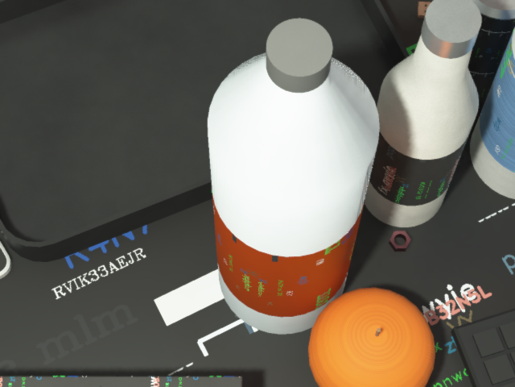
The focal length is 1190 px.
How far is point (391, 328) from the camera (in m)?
0.731
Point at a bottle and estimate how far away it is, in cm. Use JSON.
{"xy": [289, 177], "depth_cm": 58.0}
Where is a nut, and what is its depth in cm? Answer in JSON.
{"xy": [401, 235], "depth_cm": 82.9}
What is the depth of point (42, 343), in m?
0.802
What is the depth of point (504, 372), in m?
0.778
